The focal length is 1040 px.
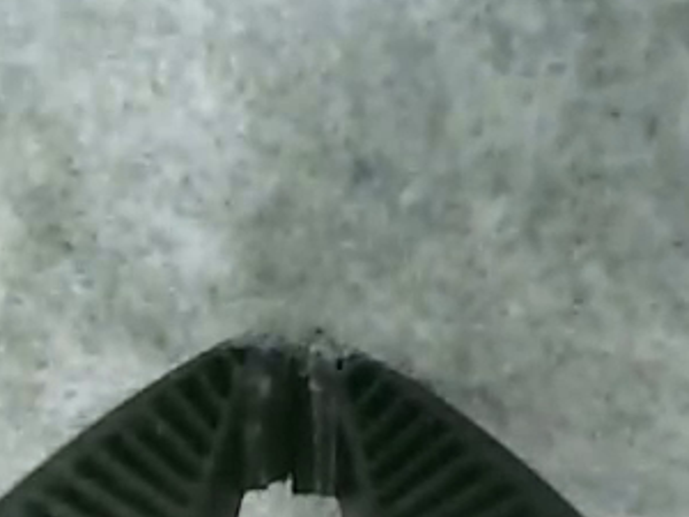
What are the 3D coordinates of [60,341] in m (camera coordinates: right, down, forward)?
(-0.033, 0.010, 0.124)

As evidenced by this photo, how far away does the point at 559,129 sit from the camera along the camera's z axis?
0.118 metres

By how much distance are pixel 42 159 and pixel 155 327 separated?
24 millimetres

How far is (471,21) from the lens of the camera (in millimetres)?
115

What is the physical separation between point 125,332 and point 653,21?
0.231ft

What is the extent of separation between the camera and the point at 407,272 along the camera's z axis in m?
0.122

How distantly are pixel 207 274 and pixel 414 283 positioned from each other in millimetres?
24

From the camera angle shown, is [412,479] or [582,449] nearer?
[412,479]

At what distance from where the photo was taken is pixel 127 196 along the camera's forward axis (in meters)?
0.119

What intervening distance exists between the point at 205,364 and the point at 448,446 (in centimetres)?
2.9

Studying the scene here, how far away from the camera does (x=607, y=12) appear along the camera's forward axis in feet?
0.376

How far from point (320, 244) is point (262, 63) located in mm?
22

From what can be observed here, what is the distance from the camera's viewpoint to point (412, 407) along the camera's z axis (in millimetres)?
114

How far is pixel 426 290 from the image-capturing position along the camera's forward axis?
0.123 metres

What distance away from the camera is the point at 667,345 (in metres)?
0.125

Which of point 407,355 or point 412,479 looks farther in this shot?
point 407,355

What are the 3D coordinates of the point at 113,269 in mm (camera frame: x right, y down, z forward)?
(-27, 1, 122)

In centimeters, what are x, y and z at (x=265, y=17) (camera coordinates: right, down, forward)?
(-0.9, -2.7, 11.4)

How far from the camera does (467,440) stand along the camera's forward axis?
0.107 metres

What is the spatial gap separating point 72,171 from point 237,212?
1.9 cm
